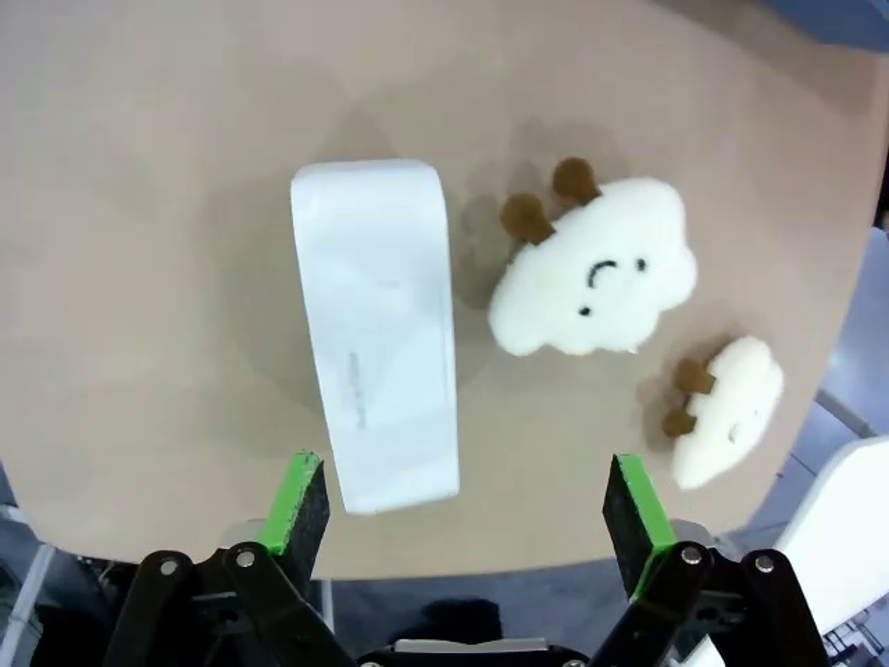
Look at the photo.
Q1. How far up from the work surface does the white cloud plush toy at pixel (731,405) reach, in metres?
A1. 0.037 m

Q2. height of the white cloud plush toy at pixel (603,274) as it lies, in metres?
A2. 0.044 m

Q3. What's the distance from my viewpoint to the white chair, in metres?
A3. 0.523 m

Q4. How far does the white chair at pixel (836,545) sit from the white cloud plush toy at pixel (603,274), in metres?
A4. 0.665 m

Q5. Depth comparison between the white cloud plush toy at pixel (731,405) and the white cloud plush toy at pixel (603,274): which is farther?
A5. the white cloud plush toy at pixel (731,405)

